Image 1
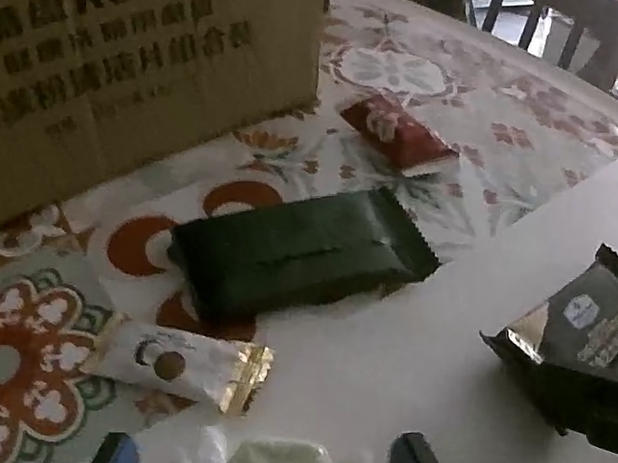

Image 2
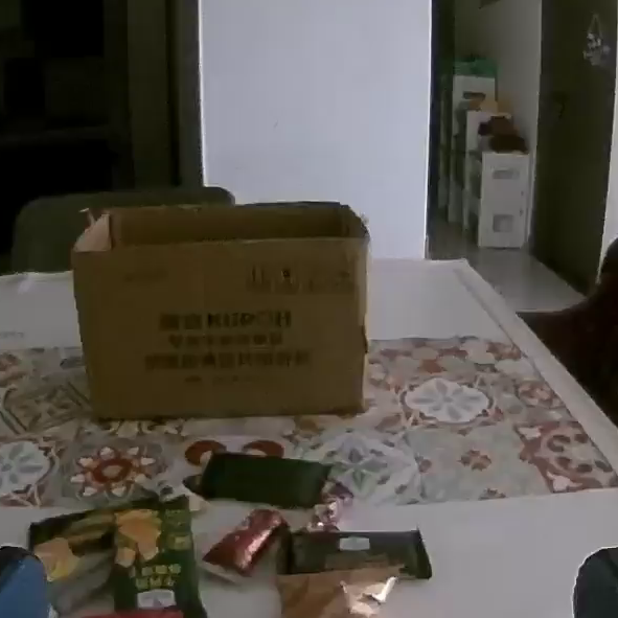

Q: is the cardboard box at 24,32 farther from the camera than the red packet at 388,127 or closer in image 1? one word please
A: closer
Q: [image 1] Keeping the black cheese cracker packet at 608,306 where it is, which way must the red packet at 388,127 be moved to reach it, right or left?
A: right
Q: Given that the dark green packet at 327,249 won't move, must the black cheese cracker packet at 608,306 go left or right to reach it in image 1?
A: left
